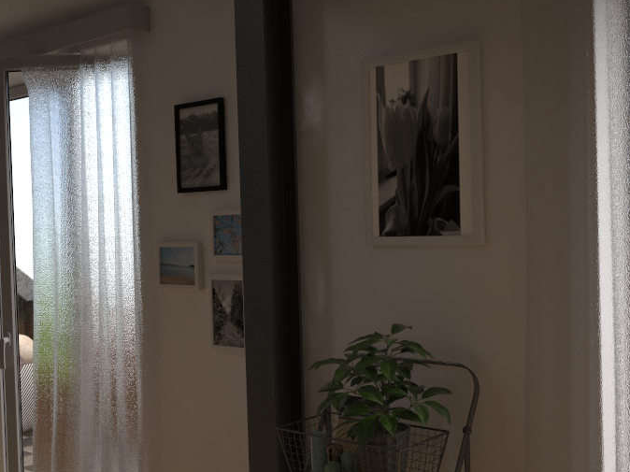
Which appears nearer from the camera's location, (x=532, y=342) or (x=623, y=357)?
(x=623, y=357)

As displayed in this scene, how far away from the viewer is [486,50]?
2304mm

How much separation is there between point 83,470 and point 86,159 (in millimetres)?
1303

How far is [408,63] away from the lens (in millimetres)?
2460

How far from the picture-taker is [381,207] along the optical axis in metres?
2.54

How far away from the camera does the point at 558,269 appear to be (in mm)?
2155

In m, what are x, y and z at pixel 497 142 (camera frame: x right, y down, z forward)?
(0.51, -0.26, 2.29)

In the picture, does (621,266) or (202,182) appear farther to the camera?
(202,182)

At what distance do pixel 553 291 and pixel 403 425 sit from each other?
1.83ft

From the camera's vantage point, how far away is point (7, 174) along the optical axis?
3672 millimetres

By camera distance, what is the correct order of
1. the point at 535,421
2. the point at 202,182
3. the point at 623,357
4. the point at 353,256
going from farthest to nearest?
the point at 202,182 → the point at 353,256 → the point at 535,421 → the point at 623,357

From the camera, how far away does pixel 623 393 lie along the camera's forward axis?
1995 millimetres

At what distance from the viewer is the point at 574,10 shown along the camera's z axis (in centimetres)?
208

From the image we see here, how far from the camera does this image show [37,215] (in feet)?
11.9

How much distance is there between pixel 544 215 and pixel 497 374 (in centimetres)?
48

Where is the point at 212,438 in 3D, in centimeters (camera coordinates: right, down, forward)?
(-38, 76, 313)

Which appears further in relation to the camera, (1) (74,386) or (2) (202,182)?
(1) (74,386)

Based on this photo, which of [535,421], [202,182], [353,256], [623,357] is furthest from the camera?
[202,182]

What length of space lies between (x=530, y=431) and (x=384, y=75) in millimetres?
1126

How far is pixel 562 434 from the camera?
2163 mm

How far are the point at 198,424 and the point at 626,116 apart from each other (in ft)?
6.46

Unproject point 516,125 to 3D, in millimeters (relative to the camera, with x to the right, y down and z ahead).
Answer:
(552, -302, 2250)

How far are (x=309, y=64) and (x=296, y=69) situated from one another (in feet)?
0.20
